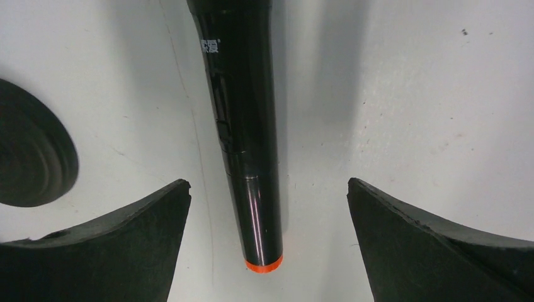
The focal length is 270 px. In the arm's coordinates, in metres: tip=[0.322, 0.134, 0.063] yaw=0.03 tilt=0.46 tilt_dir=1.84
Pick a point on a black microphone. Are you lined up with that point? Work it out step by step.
Black microphone: pixel (232, 21)
Spot straight below the gripper: (273, 162)
Error right in the image ≈ -0.018 m
Error up in the image ≈ 0.081 m
Image right, in the arm's axes = (cos(yaw), sin(yaw)) = (cos(0.03), sin(0.03)) = (1.000, 0.030)
Image up, in the arm's axes = (-sin(yaw), cos(yaw)) = (-0.030, 1.000)
Move = error right × image right + error up × image up = -0.018 × (1.000, 0.030) + 0.081 × (-0.030, 1.000) = (-0.020, 0.080) m
New position = tip + move = (0.322, 0.134) + (-0.020, 0.080) = (0.302, 0.214) m
Length of the move = √((-0.020)² + 0.080²) = 0.082 m
Lined up (within 0.02 m)? 0.082 ≥ 0.02, so no
